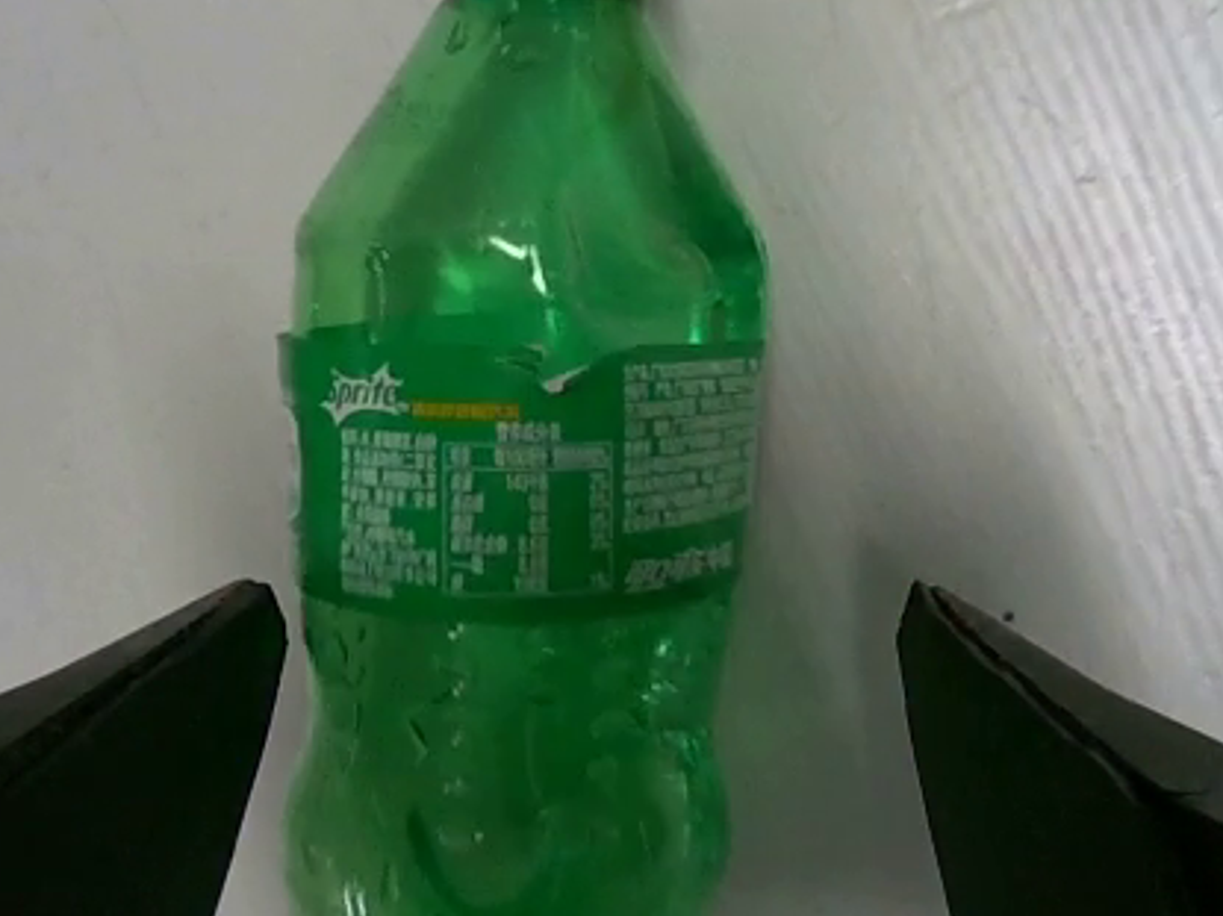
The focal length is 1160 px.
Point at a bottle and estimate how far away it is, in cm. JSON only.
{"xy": [523, 349], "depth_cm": 13.1}
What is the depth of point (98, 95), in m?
0.205
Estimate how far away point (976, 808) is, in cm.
12.1
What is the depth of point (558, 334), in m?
0.132
